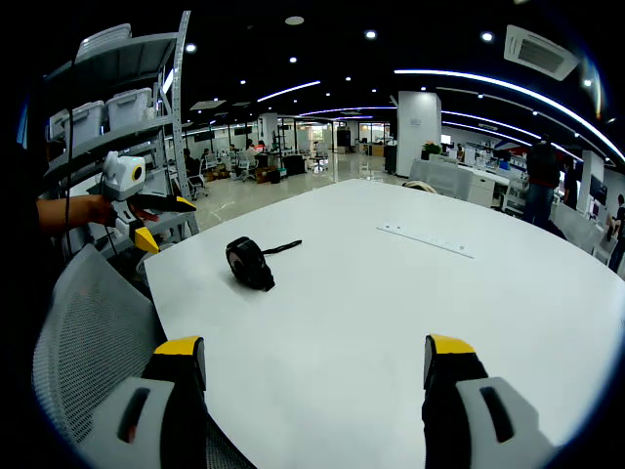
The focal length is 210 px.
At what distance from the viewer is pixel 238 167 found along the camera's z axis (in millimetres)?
4983

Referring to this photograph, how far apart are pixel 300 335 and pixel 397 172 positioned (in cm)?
543.3

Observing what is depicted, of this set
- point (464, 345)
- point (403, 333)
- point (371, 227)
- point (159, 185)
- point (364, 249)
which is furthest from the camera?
point (159, 185)

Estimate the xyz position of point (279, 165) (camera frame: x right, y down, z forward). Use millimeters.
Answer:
(-923, -1925, 4955)

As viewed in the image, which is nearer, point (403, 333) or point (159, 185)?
point (403, 333)

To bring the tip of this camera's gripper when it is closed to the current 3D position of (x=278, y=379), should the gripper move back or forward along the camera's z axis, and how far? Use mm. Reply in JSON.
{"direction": "forward", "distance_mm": 87}

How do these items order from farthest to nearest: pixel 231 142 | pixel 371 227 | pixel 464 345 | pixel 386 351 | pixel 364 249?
pixel 231 142 → pixel 371 227 → pixel 364 249 → pixel 386 351 → pixel 464 345

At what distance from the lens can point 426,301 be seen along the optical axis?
31.5 centimetres

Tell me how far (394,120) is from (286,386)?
6.496m

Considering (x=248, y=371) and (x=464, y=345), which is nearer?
(x=464, y=345)

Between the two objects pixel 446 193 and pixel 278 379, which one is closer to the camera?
pixel 278 379

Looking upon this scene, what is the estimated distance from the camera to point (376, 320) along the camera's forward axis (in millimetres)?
292

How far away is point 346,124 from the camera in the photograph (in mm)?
5562

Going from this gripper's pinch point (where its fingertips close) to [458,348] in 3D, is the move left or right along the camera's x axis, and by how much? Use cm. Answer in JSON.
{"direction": "right", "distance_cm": 7.1}

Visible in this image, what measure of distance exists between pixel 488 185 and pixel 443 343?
3.453 metres

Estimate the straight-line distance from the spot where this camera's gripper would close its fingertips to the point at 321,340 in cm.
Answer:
16.2

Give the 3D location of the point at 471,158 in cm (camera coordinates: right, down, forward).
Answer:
(366.8, -195.2, 357.5)

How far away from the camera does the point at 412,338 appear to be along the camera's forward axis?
253 mm

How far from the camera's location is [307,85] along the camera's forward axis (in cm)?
425.2

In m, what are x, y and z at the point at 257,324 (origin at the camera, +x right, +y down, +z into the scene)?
(-0.092, 0.131, 0.295)

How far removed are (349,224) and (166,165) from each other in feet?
4.554

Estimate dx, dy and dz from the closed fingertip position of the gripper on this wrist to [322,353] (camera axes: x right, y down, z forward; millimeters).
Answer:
(5, 88, 122)

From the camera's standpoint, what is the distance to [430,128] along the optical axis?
3978 millimetres

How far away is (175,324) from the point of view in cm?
28.0

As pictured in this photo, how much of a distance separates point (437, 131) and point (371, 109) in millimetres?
2315

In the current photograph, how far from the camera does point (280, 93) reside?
15.083 feet

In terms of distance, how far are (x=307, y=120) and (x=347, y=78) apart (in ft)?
6.226
